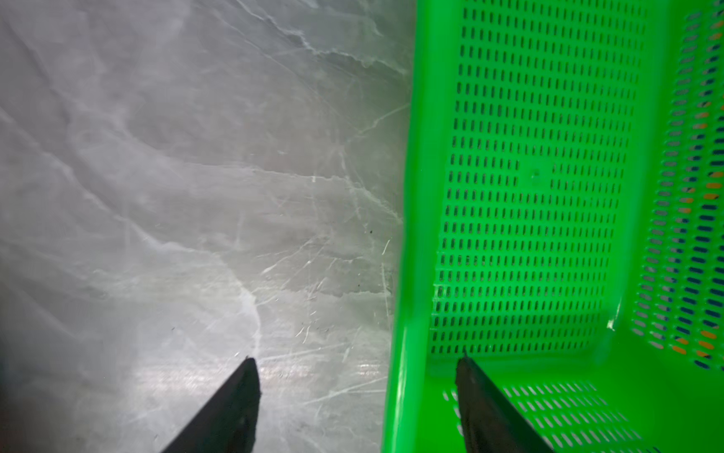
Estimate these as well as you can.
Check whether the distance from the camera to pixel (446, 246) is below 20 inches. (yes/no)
yes
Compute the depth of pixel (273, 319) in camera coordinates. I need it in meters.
roughly 0.21 meters
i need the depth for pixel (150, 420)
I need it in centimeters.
roughly 20 centimeters
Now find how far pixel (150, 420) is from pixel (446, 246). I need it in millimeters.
roughly 240 millimeters
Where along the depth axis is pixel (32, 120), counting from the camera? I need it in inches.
roughly 6 inches
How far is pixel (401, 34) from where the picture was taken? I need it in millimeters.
roughly 188 millimeters
